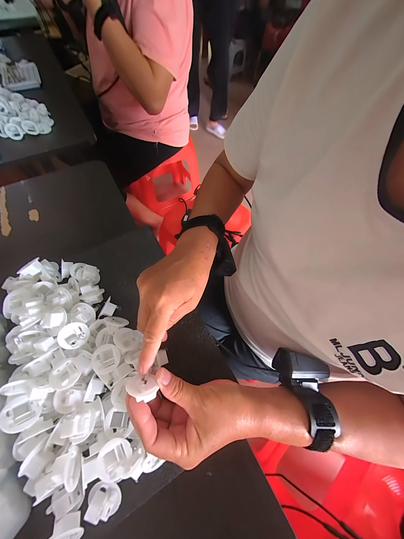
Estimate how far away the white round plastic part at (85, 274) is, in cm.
29.7
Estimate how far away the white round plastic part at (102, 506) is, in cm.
19.2
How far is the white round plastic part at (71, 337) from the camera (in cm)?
24.0
